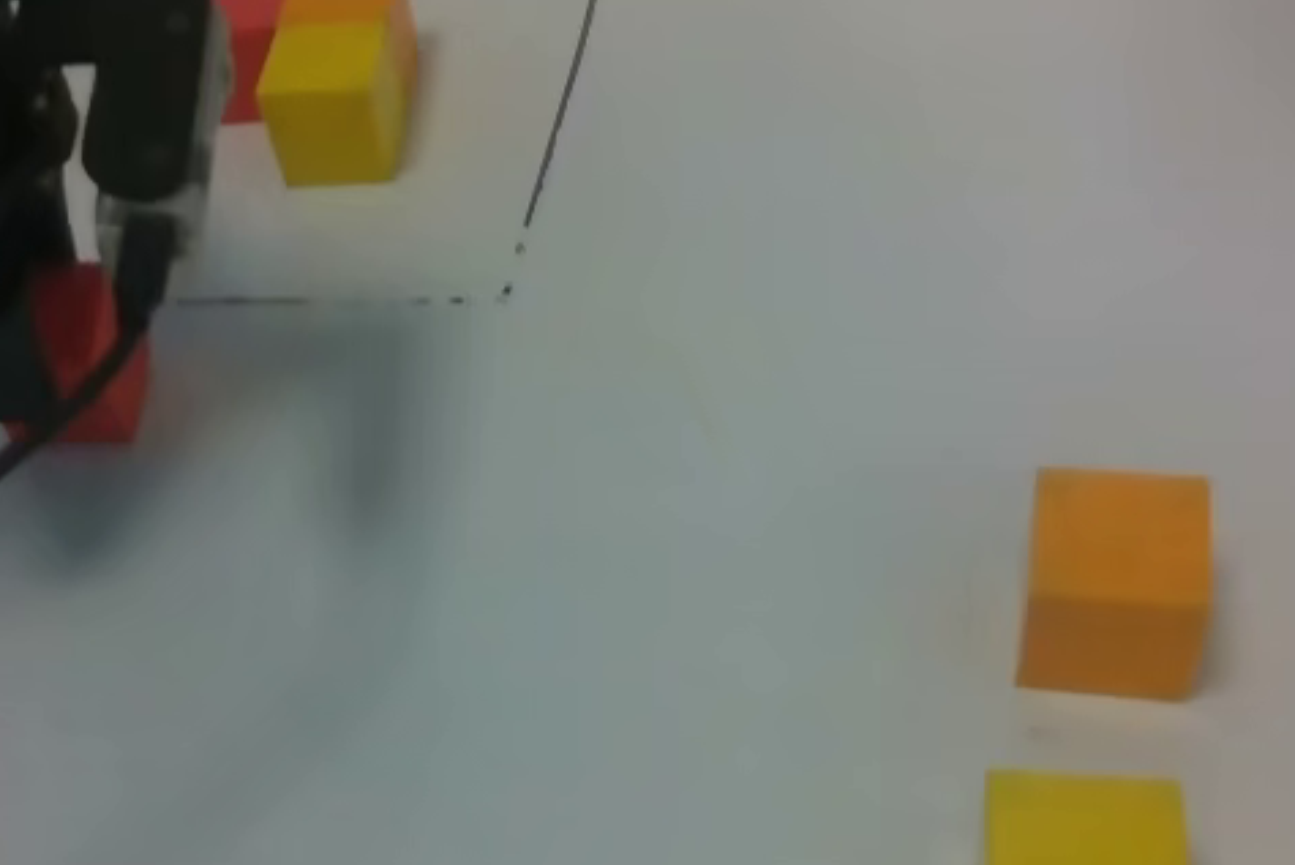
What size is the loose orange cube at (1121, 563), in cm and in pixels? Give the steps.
Actual span ≈ 5.5 cm
Edges: (1110, 695), (1129, 472)
Span in the image = √((1129 − 1110)² + (695 − 472)²) = 224 px
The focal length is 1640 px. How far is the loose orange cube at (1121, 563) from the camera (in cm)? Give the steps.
Distance = focal length × actual span / span in the image = 1640 × 5.5 / 224 = 40.3 cm
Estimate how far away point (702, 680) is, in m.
0.436
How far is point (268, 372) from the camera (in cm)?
54.4
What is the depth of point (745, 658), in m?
0.438
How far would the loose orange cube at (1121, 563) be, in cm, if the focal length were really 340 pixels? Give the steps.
Distance = focal length × actual span / span in the image = 340 × 5.5 / 224 = 8.3 cm
